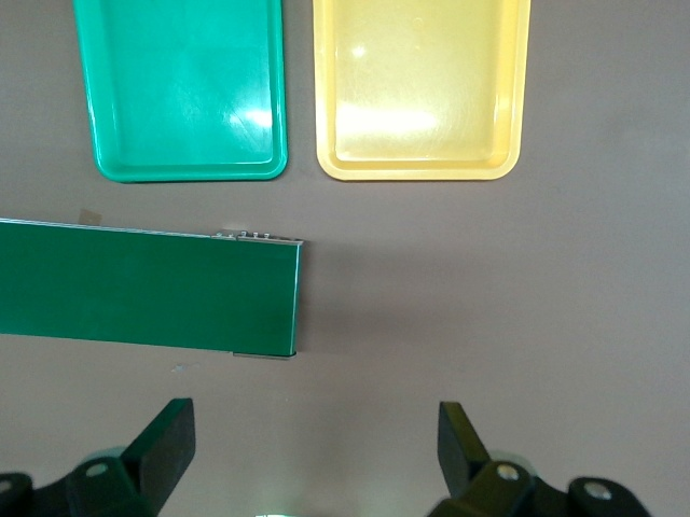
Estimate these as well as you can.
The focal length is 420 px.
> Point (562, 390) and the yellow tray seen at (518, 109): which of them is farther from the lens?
Of point (562, 390) and the yellow tray seen at (518, 109), the one sitting further away is point (562, 390).
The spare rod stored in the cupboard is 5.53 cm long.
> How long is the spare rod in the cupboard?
The spare rod is 5.53 cm long.
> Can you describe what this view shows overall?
Two shallow trays, one green and one yellow, sit side by side at the top of a plain greyish surface. A long dark green object with a flat top, which looks like a conveyor belt, comes in from the left. Two black gripper fingers reach in from the bottom edge.
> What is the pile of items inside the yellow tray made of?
Nothing is visible in the yellow tray.
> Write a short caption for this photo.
A robot gripper faces a green tray, a yellow tray and a long green belt-like object on a grey surface.
